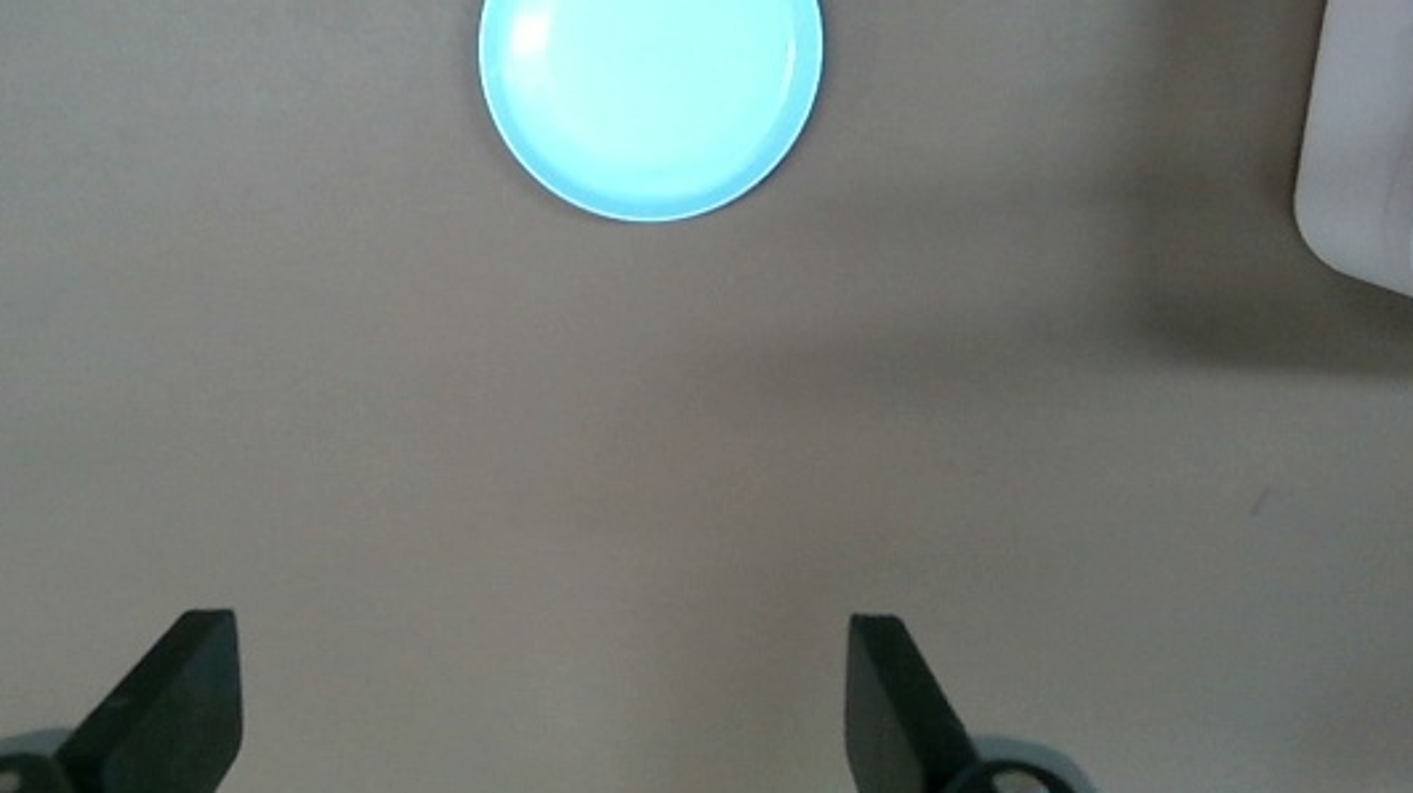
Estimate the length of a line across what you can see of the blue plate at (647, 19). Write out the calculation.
Physical span: about 18.6 cm
Opposite edges: (480, 46), (820, 46)
Span in the image = 820 - 480 = 340 px
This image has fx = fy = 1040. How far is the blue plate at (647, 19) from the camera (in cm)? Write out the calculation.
Depth = focal length * physical span / span in the image = 1040 * 18.6 / 340 = 56.9 cm
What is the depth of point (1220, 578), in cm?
61.7
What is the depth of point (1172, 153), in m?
0.574
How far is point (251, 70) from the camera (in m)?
0.588
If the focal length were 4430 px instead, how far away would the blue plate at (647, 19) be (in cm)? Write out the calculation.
Depth = focal length * physical span / span in the image = 4430 * 18.6 / 340 = 242.3 cm
